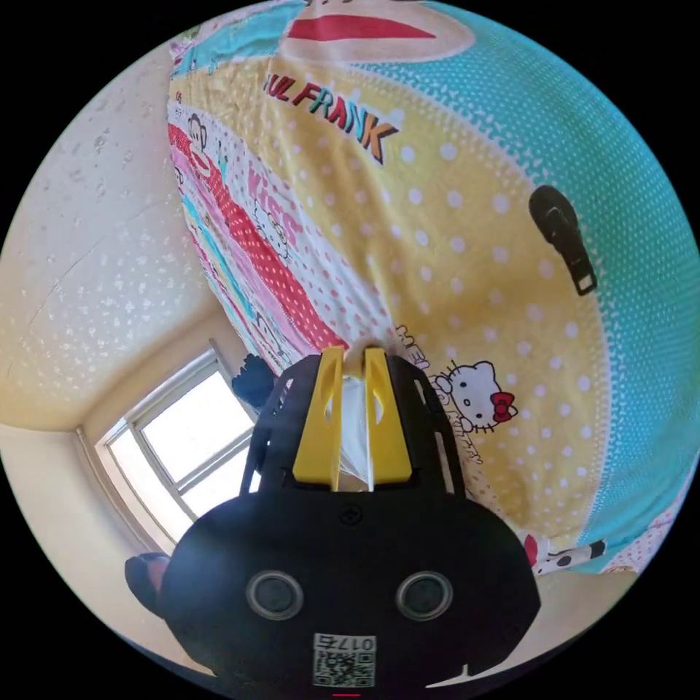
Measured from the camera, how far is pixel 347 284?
0.499 feet

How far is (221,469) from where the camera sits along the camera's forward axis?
60.96 inches

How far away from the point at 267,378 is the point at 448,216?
3.502ft

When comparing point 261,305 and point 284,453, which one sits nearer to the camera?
point 284,453

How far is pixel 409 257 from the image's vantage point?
0.100m

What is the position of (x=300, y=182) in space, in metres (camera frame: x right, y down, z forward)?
(-0.036, -0.124, 0.110)

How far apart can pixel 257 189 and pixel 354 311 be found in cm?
17.1

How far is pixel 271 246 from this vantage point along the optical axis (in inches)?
8.67

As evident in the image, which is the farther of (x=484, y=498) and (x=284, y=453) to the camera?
(x=484, y=498)

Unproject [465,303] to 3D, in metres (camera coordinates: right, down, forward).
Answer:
(0.057, -0.027, 0.091)

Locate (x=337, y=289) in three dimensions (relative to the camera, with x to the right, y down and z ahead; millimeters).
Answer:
(-12, -59, 169)

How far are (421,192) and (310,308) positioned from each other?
18.5cm

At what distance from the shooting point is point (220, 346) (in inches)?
65.77

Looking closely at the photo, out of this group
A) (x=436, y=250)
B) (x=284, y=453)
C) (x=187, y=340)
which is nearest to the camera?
(x=284, y=453)

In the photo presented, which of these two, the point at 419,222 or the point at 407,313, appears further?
the point at 407,313

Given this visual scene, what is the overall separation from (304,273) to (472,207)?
0.563ft

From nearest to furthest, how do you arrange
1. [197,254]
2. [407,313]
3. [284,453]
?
[284,453] → [407,313] → [197,254]

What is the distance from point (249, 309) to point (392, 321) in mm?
511

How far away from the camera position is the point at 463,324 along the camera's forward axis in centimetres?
9.8

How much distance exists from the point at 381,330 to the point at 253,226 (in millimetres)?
233

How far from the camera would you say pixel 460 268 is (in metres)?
0.082

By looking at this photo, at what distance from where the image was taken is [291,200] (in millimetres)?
134

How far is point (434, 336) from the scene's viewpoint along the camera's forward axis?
0.117m
